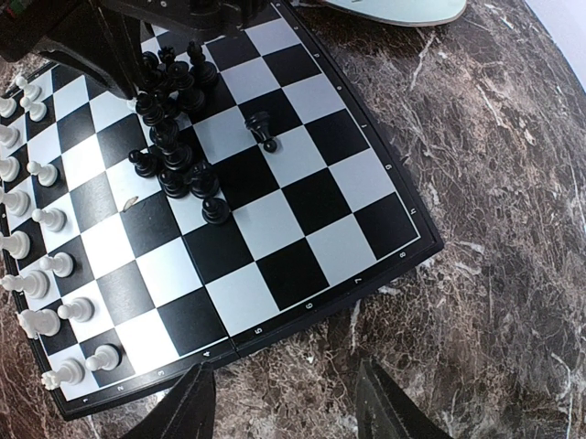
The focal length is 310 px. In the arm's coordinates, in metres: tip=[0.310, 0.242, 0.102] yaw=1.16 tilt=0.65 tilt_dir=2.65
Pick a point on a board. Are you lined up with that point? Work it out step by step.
Board: at (330, 221)
Going straight down, the gripper lands at: (277, 340)
Gap right in the picture ≈ 0.030 m
Gap up in the picture ≈ 0.068 m
Picture right, in the arm's axes = (cos(yaw), sin(yaw)) = (cos(1.16), sin(1.16)) = (0.399, 0.917)
Picture up, in the arm's axes = (-sin(yaw), cos(yaw)) = (-0.917, 0.399)
Move = gap right × picture right + gap up × picture up = 0.030 × (0.399, 0.917) + 0.068 × (-0.917, 0.399) = (-0.050, 0.055) m
Goal = tip + move = (0.310, 0.242) + (-0.050, 0.055) = (0.260, 0.297) m
Distance to move = √((-0.050)² + 0.055²) = 0.074 m
Lined up (within 0.02 m)? 0.074 ≥ 0.02, so no
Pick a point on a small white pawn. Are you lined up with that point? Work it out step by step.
Small white pawn: at (106, 357)
Going straight down, the gripper lands at: (277, 340)
Gap right in the picture ≈ -0.100 m
Gap up in the picture ≈ -0.015 m
Picture right, in the arm's axes = (cos(yaw), sin(yaw)) = (cos(1.16), sin(1.16)) = (0.399, 0.917)
Picture up, in the arm's axes = (-sin(yaw), cos(yaw)) = (-0.917, 0.399)
Move = gap right × picture right + gap up × picture up = -0.100 × (0.399, 0.917) + (-0.015) × (-0.917, 0.399) = (-0.026, -0.098) m
Goal = tip + move = (0.310, 0.242) + (-0.026, -0.098) = (0.284, 0.144) m
Distance to move = √((-0.026)² + (-0.098)²) = 0.101 m
Lined up (within 0.02 m)? 0.101 ≥ 0.02, so no
